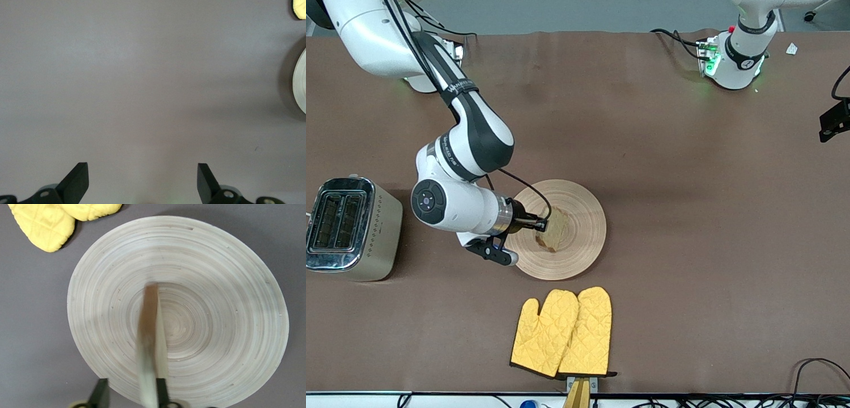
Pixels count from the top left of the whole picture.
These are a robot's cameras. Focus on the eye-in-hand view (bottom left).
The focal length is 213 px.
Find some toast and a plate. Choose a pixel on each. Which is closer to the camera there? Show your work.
Toast: at (149, 344), depth ≈ 18.4 cm
Plate: at (216, 316), depth ≈ 29.0 cm
Compare the depths: 18.4 < 29.0
Closer to the camera: toast
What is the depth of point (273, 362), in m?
0.27
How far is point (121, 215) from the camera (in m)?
0.29
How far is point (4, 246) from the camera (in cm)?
36.0
